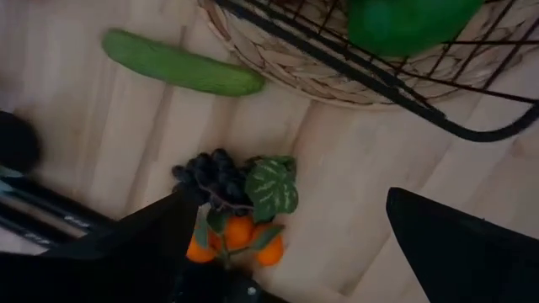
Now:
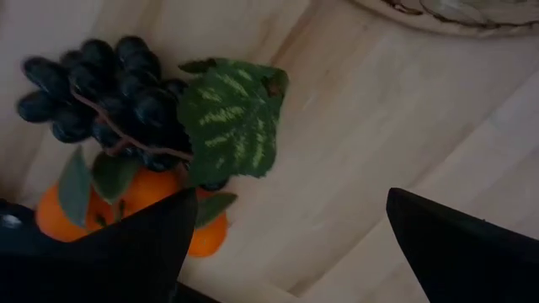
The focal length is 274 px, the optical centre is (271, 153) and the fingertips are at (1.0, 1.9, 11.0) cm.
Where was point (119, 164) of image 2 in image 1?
[221, 215]
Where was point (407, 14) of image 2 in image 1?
[363, 105]
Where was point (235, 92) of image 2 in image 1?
[270, 173]
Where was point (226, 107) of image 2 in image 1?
[267, 181]
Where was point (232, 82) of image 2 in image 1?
[268, 168]
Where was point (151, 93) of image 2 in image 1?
[231, 180]
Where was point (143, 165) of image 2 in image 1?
[232, 214]
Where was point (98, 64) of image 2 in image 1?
[205, 166]
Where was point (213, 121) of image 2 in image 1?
[261, 190]
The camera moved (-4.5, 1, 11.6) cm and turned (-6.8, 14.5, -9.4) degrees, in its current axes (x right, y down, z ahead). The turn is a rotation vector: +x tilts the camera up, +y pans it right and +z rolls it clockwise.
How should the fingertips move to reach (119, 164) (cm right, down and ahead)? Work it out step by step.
Same point in image 1: (221, 215)
Lens distortion: small, but the point shifts too little to triangulate reliably
Depth: about 14.5 cm
Right of the camera = (x - centre x) * depth / focal length = (119 - 271) * 14.5 / 274 = -8.0 cm
Down from the camera = (y - centre y) * depth / focal length = (164 - 153) * 14.5 / 274 = 0.6 cm
Offset = (right, down, depth) - fingertips = (-8.0, 0.6, 14.5) - (1.0, 1.9, 11.0) = (-9.0, -1.3, 3.5) cm
Between the fingers? no
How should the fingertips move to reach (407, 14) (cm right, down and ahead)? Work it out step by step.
Same point in image 1: (363, 105)
Lens distortion: small
Corrected for the turn = (363, 105) rotated by (6.8, -14.5, 9.4) degrees = (301, 84)
Parallax in x = 301 - 407 = -106 px
Pixels from centre = 301 - 271 = 30 px
Depth = (focal length * move right - pixels from centre * move ahead) / parallax = (274 * (-4.5) - 30 * 11.6) / (-106) = (-1233 - 348) / (-106) = -1581 / (-106) = 14.9 cm
Right of the camera: about 7.5 cm
Down from the camera: about -7.7 cm
Offset = (right, down, depth) - fingertips = (7.5, -7.7, 14.9) - (1.0, 1.9, 11.0) = (6.5, -9.6, 3.9) cm
Between the fingers? no
